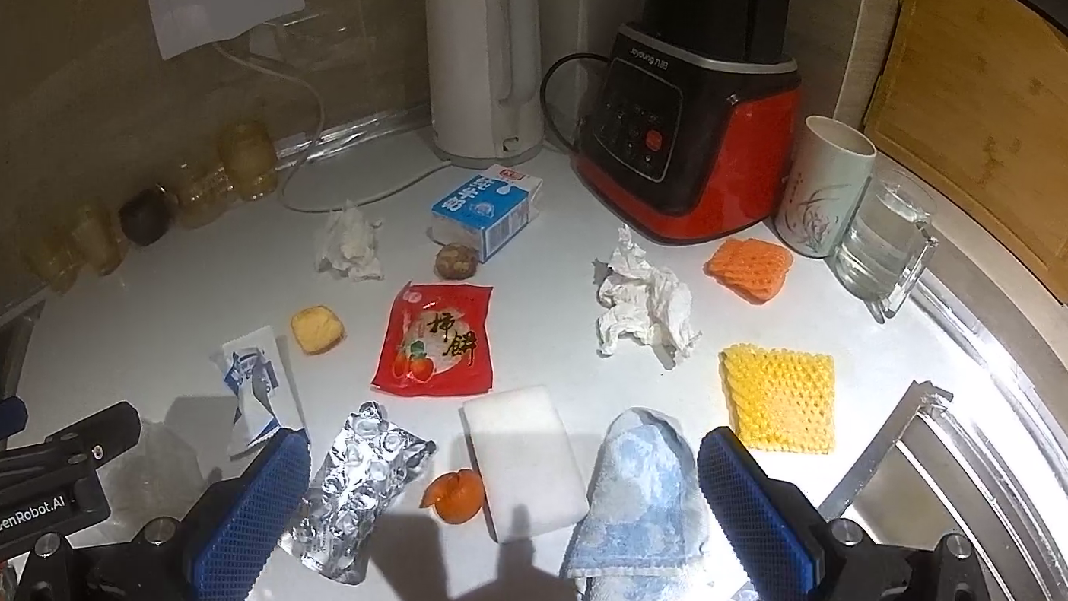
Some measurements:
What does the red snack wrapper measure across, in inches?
3.3 inches
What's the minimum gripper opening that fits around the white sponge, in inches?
2.3 inches
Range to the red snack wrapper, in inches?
14.2 inches
